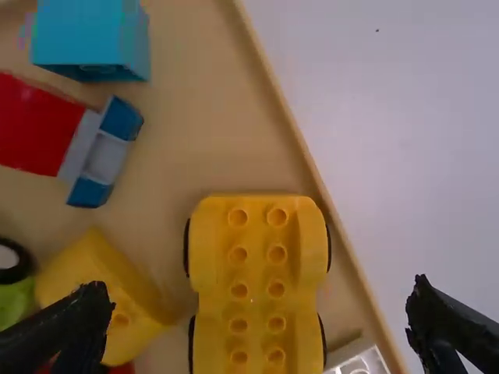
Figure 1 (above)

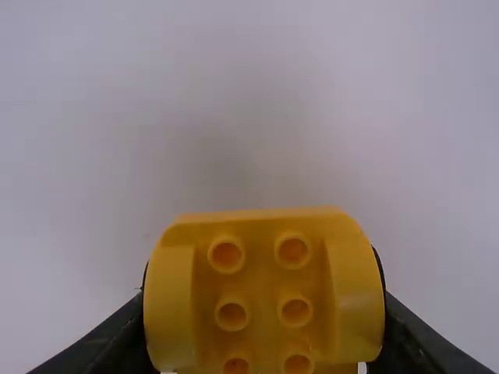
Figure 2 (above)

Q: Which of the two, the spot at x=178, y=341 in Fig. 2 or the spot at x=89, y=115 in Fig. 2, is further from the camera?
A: the spot at x=89, y=115 in Fig. 2
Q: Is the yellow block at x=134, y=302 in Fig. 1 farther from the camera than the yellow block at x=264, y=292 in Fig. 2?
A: yes
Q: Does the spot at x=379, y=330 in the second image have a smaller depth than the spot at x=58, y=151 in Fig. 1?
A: yes
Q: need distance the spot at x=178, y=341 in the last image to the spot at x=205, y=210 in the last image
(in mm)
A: 76 mm
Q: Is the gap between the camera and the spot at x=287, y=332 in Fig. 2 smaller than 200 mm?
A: yes
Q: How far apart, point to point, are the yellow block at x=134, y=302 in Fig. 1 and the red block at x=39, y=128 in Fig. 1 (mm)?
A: 80 mm
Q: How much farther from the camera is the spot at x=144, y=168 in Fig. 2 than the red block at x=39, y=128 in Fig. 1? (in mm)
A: 23 mm
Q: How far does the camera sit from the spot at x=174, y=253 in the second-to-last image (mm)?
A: 151 mm
